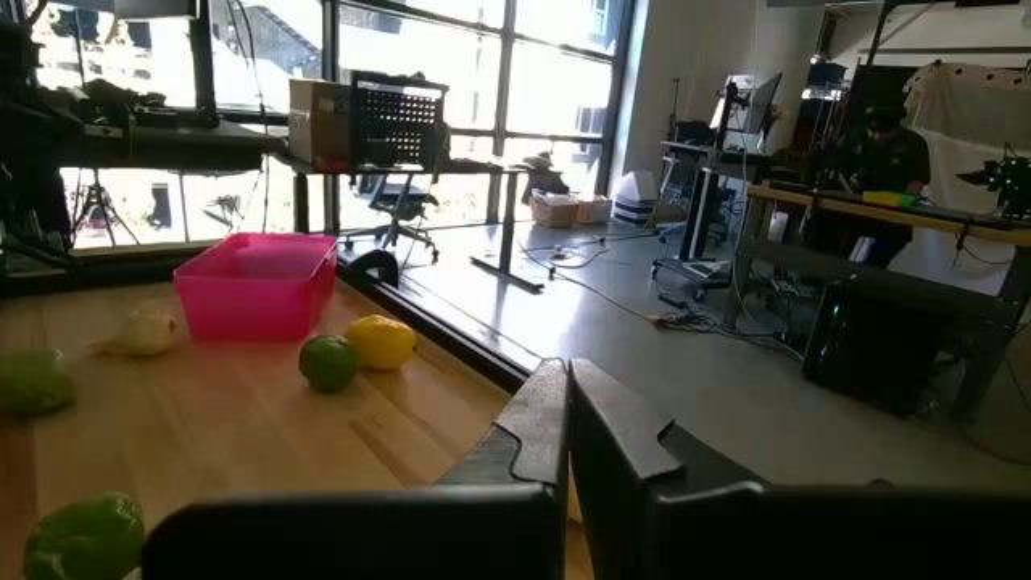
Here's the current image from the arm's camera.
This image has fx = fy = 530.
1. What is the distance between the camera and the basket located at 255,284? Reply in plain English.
The range from the camera to the basket located at 255,284 is 49.4 centimeters.
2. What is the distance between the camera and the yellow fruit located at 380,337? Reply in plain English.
The range from the camera to the yellow fruit located at 380,337 is 47.1 centimeters.
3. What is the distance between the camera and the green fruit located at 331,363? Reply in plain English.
The range from the camera to the green fruit located at 331,363 is 43.4 centimeters.
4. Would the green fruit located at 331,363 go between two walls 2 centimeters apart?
no
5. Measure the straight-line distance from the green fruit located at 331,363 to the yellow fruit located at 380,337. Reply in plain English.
The Euclidean distance from the green fruit located at 331,363 to the yellow fruit located at 380,337 measures 5.2 centimeters.
